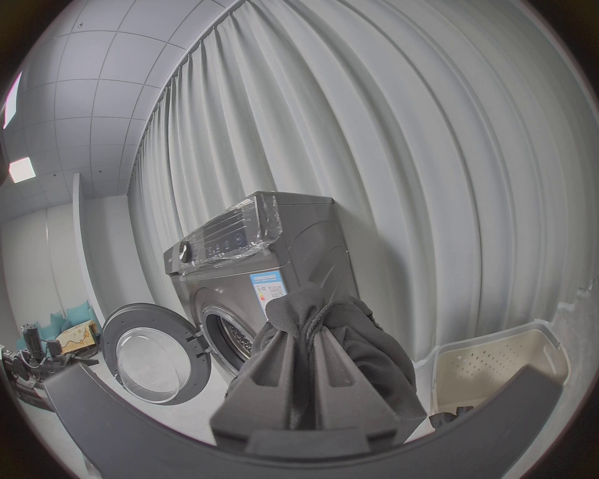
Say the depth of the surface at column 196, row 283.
I'd say 408 mm.
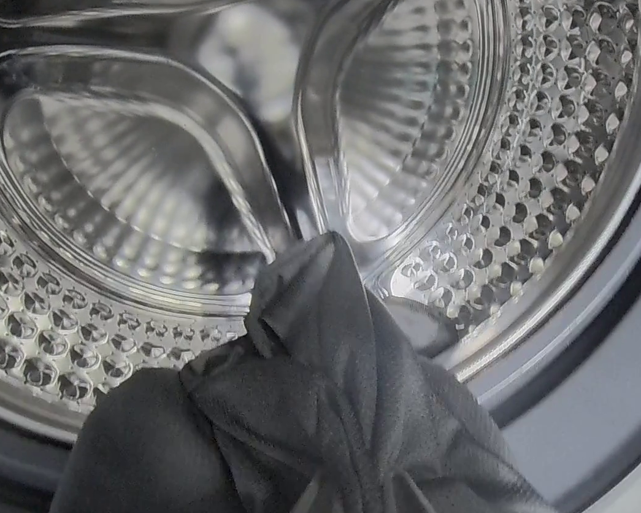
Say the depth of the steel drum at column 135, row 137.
I'd say 246 mm.
